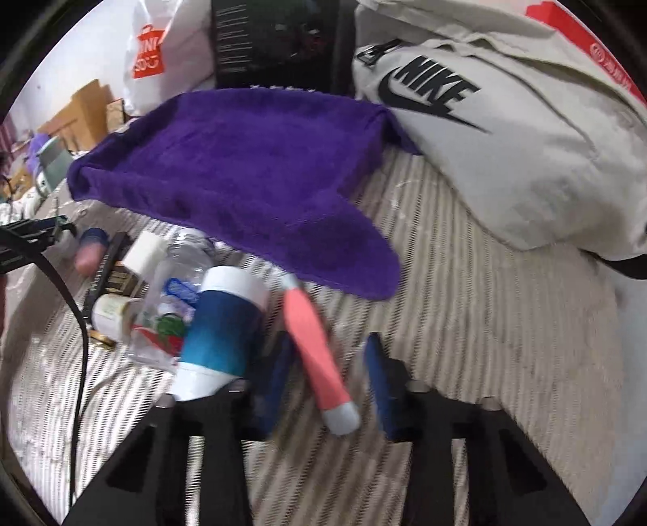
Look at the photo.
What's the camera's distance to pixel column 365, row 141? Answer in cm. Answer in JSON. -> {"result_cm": 17.6}
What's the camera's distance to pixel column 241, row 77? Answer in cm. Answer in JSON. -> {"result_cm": 28.7}
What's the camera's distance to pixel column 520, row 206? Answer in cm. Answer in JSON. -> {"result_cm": 14.0}
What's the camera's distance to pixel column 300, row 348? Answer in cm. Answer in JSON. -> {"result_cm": 11.7}
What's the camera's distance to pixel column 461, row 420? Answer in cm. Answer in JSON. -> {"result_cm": 6.1}
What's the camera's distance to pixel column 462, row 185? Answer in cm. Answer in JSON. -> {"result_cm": 18.2}
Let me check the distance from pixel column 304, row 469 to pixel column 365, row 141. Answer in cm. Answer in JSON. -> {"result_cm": 21.9}
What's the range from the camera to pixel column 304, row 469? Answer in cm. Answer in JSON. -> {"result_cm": 9.1}
